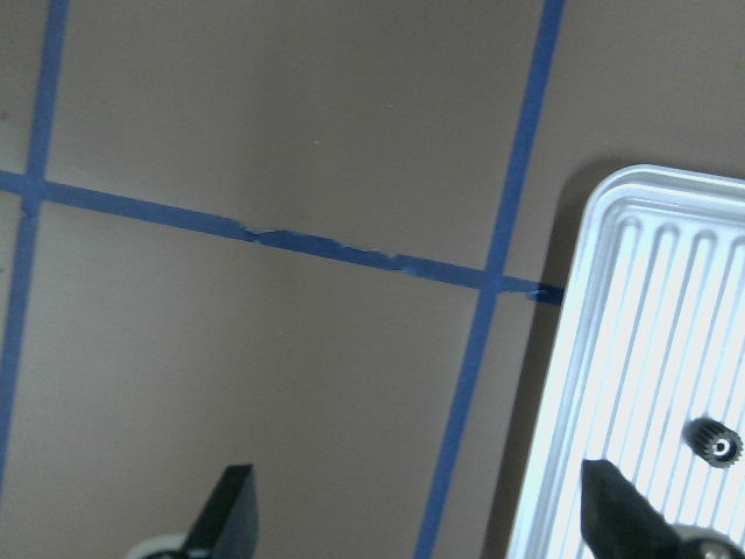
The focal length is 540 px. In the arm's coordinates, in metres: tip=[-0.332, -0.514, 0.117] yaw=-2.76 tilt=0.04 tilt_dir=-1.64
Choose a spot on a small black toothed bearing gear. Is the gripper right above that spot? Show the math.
Small black toothed bearing gear: pixel (710, 439)
Going straight down, the gripper lands at: (393, 371)
Error right in the image ≈ 0.164 m
Error up in the image ≈ -0.037 m
Image right, in the arm's axes = (cos(yaw), sin(yaw)) = (cos(-2.76), sin(-2.76)) = (-0.928, -0.372)
Image up, in the arm's axes = (-sin(yaw), cos(yaw)) = (0.372, -0.928)
Move = error right × image right + error up × image up = 0.164 × (-0.928, -0.372) + (-0.037) × (0.372, -0.928) = (-0.166, -0.027) m
New position = tip + move = (-0.332, -0.514) + (-0.166, -0.027) = (-0.498, -0.541) m
Length of the move = √((-0.166)² + (-0.027)²) = 0.168 m
Lined up (within 0.02 m)? 0.168 ≥ 0.02, so no
